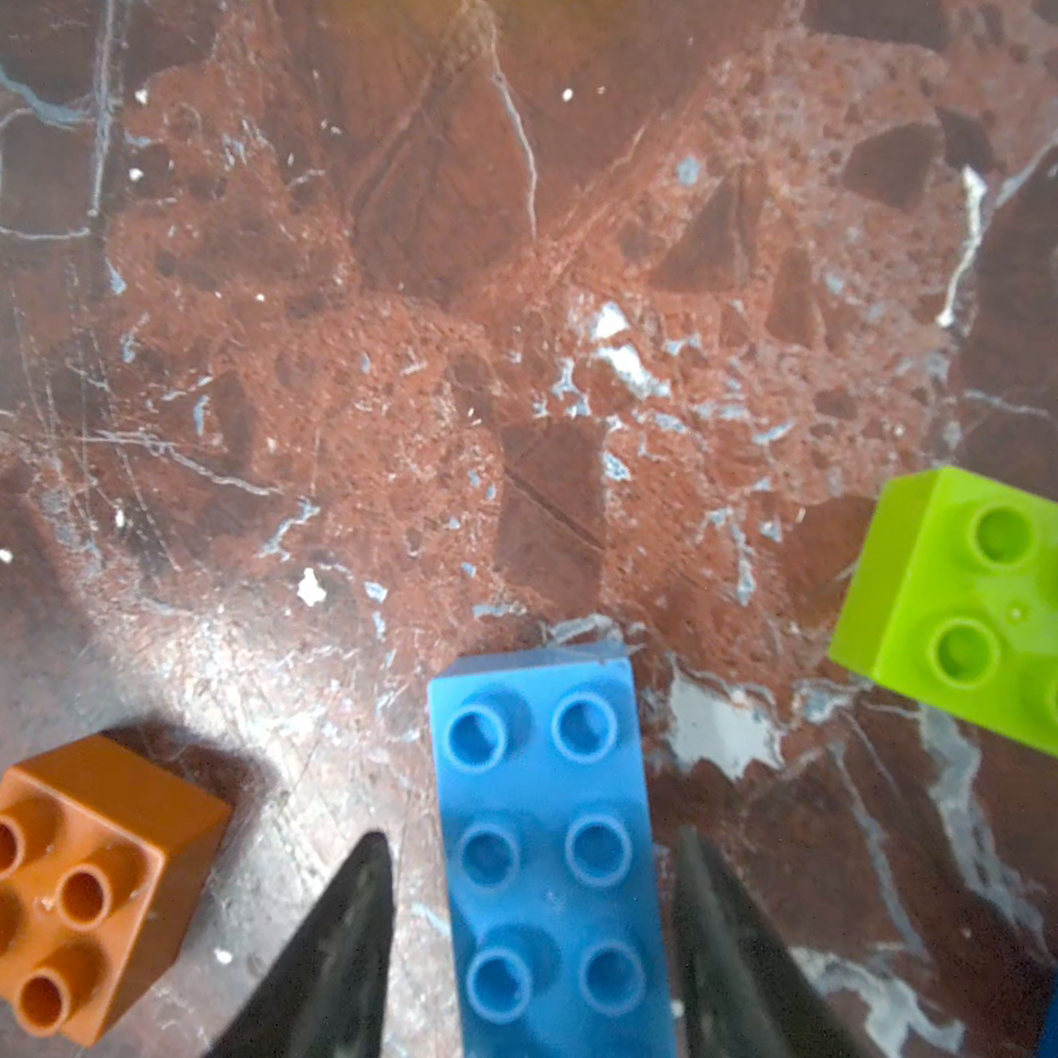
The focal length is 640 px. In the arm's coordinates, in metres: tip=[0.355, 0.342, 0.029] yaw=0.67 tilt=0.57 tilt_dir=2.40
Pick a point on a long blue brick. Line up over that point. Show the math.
Long blue brick: pixel (552, 847)
Spot straight below the gripper: (532, 860)
Gap right in the picture: about 0.003 m
Gap up in the picture: about 0.003 m
Picture right, in the arm's axes = (cos(yaw), sin(yaw)) = (cos(0.67), sin(0.67)) = (0.784, 0.621)
Picture up, in the arm's axes = (-sin(yaw), cos(yaw)) = (-0.621, 0.784)
Move = gap right * picture right + gap up * picture up = 0.003 * (0.784, 0.621) + 0.003 * (-0.621, 0.784) = (0.000, 0.004) m
Goal = tip + move = (0.355, 0.342) + (0.000, 0.004) = (0.355, 0.346) m
Distance to move = sqrt(0.000^2 + 0.004^2) = 0.004 m
Lined up to begin with (within 0.02 m)? 0.004 < 0.02, so yes
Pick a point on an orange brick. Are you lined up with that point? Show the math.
Orange brick: pixel (77, 884)
Spot straight below the gripper: (532, 860)
Gap right in the picture: about -0.073 m
Gap up in the picture: about -0.007 m
Picture right, in the arm's axes = (cos(yaw), sin(yaw)) = (cos(0.67), sin(0.67)) = (0.784, 0.621)
Picture up, in the arm's axes = (-sin(yaw), cos(yaw)) = (-0.621, 0.784)
Move = gap right * picture right + gap up * picture up = -0.073 * (0.784, 0.621) + (-0.007) * (-0.621, 0.784) = (-0.053, -0.051) m
Goal = tip + move = (0.355, 0.342) + (-0.053, -0.051) = (0.302, 0.291) m
Distance to move = sqrt((-0.053)^2 + (-0.051)^2) = 0.074 m
Lined up (within 0.02 m)? 0.074 >= 0.02, so no
